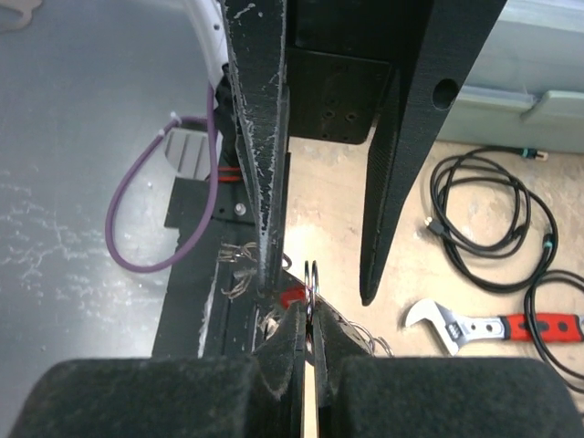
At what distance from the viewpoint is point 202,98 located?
0.539m

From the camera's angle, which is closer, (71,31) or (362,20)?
(362,20)

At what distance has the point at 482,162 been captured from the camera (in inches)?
22.01

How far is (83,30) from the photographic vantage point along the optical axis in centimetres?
56.1

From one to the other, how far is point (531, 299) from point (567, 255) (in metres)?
0.111

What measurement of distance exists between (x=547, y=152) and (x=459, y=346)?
0.351m

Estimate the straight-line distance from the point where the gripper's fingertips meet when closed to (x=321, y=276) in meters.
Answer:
0.319

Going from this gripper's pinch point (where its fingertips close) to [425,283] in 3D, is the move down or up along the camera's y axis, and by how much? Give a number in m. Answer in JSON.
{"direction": "down", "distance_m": 0.050}

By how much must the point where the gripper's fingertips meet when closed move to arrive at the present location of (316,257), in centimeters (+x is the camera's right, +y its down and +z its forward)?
(2.2, 1.8, 32.4)

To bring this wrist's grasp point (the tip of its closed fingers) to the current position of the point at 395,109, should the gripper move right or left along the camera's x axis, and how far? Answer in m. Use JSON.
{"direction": "right", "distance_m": 0.028}

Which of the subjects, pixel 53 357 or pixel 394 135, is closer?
pixel 394 135

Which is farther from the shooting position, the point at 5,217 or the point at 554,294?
the point at 554,294

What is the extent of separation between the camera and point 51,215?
1.468 ft

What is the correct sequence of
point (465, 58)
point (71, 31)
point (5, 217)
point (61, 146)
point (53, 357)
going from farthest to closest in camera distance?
point (71, 31) → point (61, 146) → point (5, 217) → point (53, 357) → point (465, 58)

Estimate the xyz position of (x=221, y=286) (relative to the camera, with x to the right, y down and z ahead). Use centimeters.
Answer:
(-7.7, 7.4, 44.0)

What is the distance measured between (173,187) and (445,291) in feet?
1.150

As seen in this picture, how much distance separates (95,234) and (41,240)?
53mm

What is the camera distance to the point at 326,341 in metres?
0.093

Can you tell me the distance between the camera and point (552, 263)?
507 mm

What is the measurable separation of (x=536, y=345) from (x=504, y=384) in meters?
0.503

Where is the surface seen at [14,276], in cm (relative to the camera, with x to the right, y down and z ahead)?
(-28.3, 5.8, 41.7)

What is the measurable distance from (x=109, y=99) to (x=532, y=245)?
1.927ft

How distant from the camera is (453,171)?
53.3cm

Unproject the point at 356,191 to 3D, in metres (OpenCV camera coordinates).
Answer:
(0.085, -0.036, 0.517)

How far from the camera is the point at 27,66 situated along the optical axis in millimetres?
526

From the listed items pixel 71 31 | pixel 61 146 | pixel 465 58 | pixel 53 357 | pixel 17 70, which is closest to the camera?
pixel 465 58

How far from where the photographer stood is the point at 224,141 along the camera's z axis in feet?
1.552
